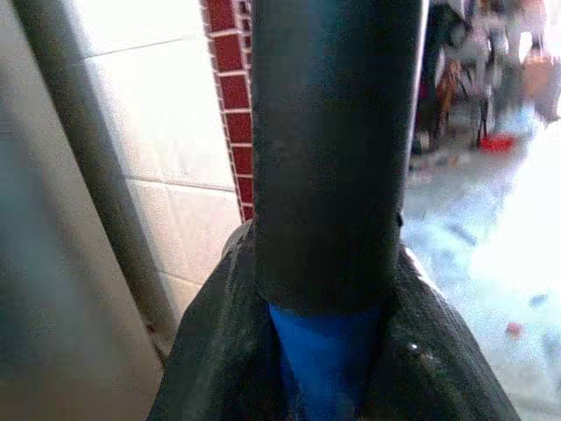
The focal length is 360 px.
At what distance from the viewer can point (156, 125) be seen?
0.585 m

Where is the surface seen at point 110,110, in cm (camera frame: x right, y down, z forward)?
(-30.4, -17.2, 63.5)

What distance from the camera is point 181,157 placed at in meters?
0.585

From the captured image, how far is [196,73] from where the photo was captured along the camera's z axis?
0.483m

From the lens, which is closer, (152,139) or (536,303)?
(152,139)

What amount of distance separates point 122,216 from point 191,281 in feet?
0.707

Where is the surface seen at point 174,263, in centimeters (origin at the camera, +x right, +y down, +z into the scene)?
(-22.4, 12.2, 75.4)

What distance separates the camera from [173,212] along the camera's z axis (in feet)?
2.204

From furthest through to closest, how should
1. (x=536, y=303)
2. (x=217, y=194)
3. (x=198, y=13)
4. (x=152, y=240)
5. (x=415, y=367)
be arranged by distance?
(x=536, y=303)
(x=152, y=240)
(x=217, y=194)
(x=198, y=13)
(x=415, y=367)

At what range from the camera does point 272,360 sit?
59 mm

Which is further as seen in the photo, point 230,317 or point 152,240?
point 152,240

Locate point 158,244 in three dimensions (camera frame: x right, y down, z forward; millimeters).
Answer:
(-260, 81, 754)

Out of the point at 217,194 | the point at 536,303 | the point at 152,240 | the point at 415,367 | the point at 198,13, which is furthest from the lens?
the point at 536,303

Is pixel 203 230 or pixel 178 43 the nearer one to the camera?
pixel 178 43

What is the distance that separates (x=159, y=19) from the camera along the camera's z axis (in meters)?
0.480

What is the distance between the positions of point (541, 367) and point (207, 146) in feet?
3.507

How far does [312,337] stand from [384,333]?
0.042 ft

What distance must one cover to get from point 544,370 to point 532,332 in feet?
0.428

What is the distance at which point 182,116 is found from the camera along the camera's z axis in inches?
21.19

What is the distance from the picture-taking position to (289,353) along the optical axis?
6.1 centimetres

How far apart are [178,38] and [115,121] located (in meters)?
0.243

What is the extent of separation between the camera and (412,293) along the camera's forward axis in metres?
0.062

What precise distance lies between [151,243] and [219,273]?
2.477ft
